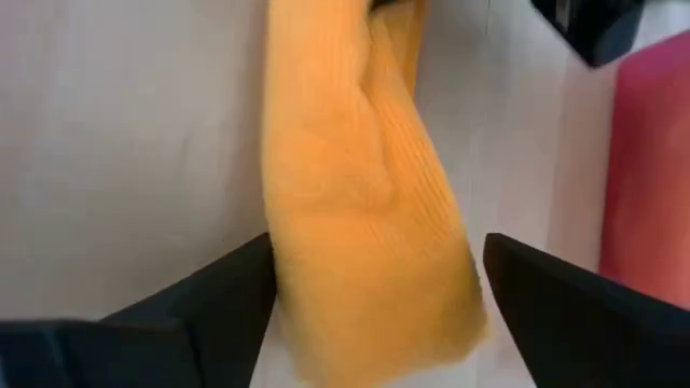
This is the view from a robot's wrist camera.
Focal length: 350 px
Measured in the wrist cam image, the orange towel at pixel (380,294)'s vertical distance from the end effector's aim line is 4 mm down.
The z-distance from the camera to the orange towel at pixel (380,294) is 95 mm.
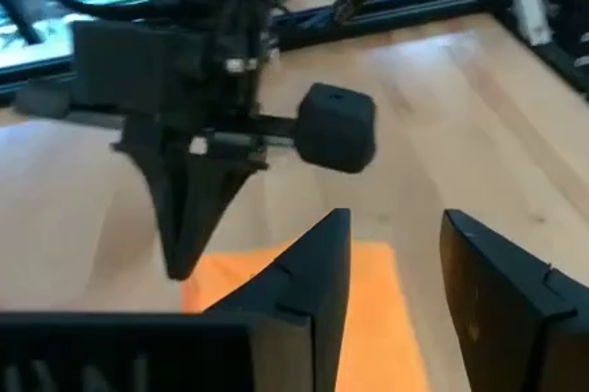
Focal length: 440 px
Measured in the wrist cam image, the orange towel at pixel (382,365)'s vertical distance from the end effector's aim line is 158 mm down.
The z-distance from the camera to the orange towel is 267 mm.
